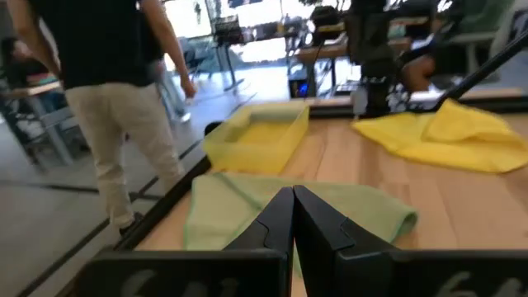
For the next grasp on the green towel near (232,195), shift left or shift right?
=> left
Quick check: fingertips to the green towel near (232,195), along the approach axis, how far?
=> about 339 mm
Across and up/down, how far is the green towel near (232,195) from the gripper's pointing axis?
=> left 74 mm and down 188 mm
